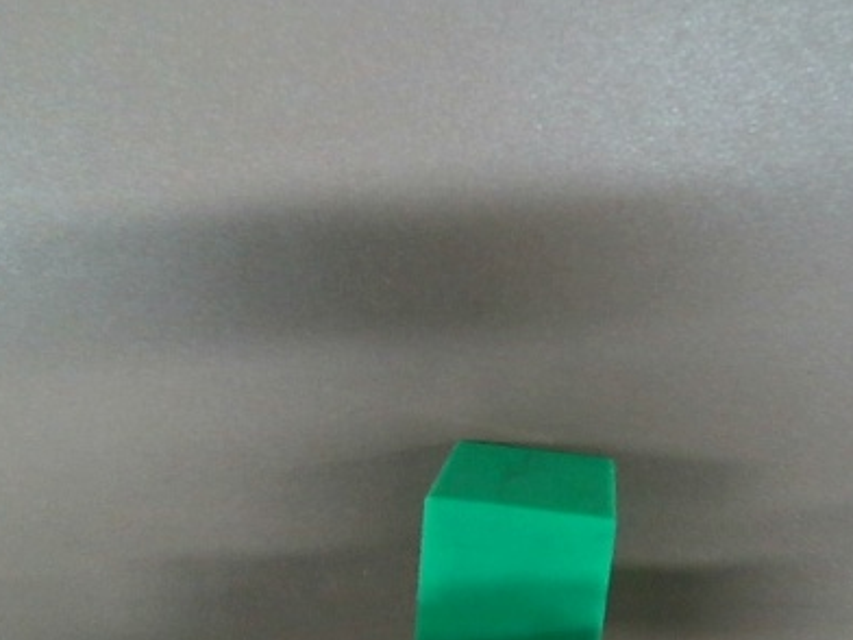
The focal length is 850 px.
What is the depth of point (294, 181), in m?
0.175
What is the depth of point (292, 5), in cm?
16.7
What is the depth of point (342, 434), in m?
0.187
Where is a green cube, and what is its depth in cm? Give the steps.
Location: (516, 519)
Opposite edges: (423, 549), (607, 572)
Size in the image = sqrt((607 - 423)**2 + (572 - 549)**2) = 185 px
Physical size ~ 3.4 cm
Depth = focal length * physical size / size in the image = 850 * 3.4 / 185 = 15.6 cm
